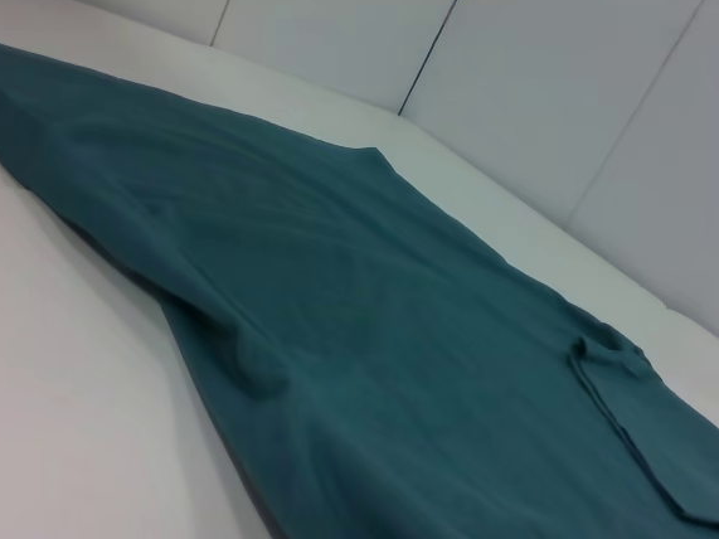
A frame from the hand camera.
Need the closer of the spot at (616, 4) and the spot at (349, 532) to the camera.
The spot at (349, 532)
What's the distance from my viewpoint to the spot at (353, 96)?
127.9 centimeters
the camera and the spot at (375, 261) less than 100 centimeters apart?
Yep
